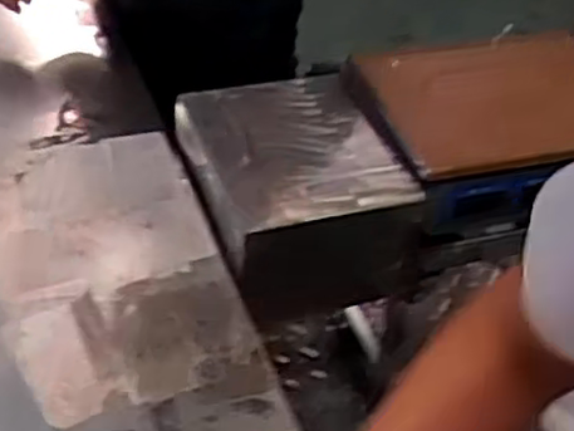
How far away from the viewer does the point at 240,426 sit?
76.7 centimetres

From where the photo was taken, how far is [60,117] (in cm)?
107.5

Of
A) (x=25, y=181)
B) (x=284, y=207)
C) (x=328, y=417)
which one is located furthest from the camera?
(x=328, y=417)

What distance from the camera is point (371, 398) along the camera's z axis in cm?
113.3

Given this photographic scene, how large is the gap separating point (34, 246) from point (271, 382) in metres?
0.287

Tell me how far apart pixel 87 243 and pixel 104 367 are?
0.568 feet

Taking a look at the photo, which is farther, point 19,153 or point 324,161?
point 19,153

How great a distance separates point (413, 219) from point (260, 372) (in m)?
0.245

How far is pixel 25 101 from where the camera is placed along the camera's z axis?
3.772 ft

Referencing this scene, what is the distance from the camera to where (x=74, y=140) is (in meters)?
1.053

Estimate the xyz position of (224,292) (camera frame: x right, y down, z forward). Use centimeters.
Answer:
(-6.3, 7.7, 88.1)

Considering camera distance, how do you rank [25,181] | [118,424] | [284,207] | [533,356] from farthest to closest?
[25,181], [284,207], [118,424], [533,356]

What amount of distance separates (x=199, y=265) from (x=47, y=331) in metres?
0.169

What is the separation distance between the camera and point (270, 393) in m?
0.796

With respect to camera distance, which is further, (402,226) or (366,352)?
(366,352)

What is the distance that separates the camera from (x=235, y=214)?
869 mm

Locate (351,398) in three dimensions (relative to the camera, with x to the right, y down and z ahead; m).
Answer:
(0.087, 0.249, 1.197)

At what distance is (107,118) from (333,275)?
14.13 inches

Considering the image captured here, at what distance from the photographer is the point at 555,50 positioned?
4.031ft

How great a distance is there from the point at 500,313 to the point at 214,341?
38.7 centimetres

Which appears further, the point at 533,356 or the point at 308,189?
the point at 308,189

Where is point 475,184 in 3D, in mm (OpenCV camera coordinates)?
(206, -34, 955)

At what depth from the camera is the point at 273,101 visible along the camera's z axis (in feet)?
3.304
